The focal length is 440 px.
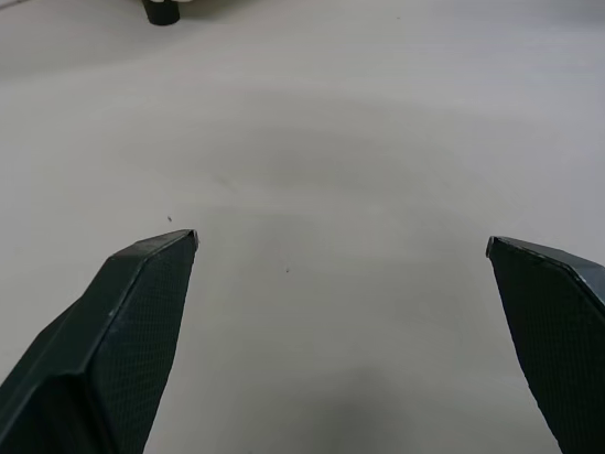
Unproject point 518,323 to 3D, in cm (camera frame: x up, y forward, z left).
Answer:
(-1.9, 8.5, -4.3)

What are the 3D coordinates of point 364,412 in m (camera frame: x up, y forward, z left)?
(-0.044, 0.104, -0.015)

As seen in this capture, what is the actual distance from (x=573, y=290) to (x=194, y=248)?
7.6 centimetres

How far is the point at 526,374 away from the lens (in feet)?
0.27

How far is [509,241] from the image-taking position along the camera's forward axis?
94mm

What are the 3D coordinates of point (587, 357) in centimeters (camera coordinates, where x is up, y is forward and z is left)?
(-2.0, 6.5, -4.4)

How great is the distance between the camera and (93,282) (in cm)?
7.1

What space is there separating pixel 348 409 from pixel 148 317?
57 mm

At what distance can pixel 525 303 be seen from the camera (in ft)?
0.27

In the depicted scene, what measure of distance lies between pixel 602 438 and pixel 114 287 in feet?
0.25

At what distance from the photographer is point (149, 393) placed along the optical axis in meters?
0.07

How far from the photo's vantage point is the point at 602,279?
0.229ft

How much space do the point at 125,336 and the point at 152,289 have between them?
0.01 metres

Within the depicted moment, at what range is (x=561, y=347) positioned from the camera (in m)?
0.07

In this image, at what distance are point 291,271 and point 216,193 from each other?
0.04 meters

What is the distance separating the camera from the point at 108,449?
6.3 centimetres

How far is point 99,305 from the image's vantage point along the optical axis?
6.5cm
